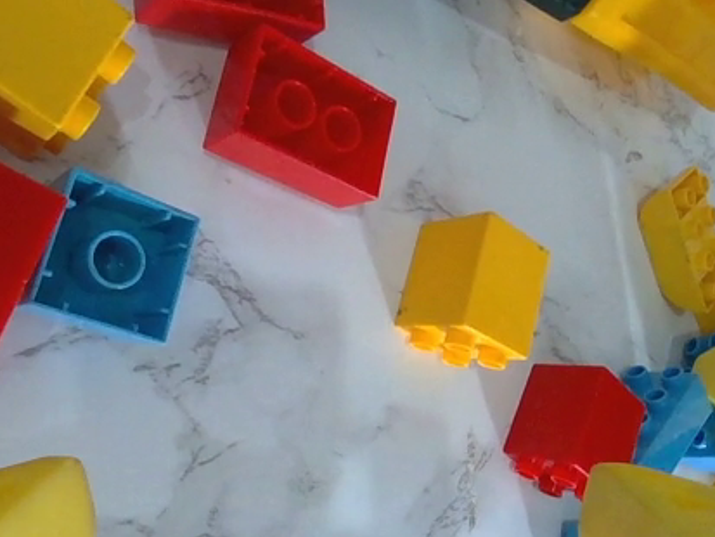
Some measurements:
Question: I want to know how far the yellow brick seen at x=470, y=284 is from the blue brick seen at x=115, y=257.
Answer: 0.105m

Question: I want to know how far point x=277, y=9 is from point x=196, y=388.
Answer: 0.105m

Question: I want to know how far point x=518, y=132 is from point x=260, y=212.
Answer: 0.126m

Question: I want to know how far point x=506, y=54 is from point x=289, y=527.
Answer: 0.196m

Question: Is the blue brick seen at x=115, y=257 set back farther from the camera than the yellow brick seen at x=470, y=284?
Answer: no

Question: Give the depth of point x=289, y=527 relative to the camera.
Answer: 0.195m

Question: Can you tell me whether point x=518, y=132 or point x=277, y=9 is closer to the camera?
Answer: point x=277, y=9

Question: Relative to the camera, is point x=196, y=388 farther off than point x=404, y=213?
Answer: no

